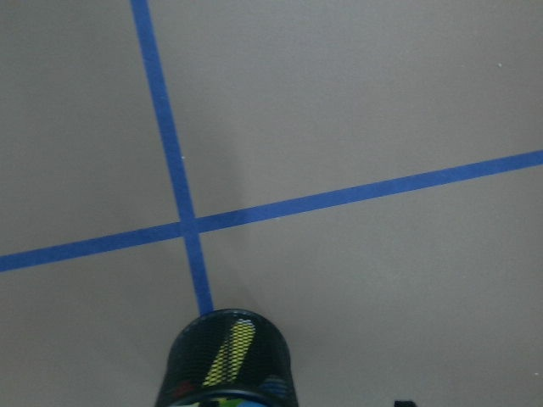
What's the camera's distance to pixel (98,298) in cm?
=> 25.0cm
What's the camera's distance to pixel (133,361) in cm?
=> 25.7cm
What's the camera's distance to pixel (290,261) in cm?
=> 25.8cm
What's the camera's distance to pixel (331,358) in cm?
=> 26.9cm
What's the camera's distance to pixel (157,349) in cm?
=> 25.8cm
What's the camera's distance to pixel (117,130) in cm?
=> 23.9cm
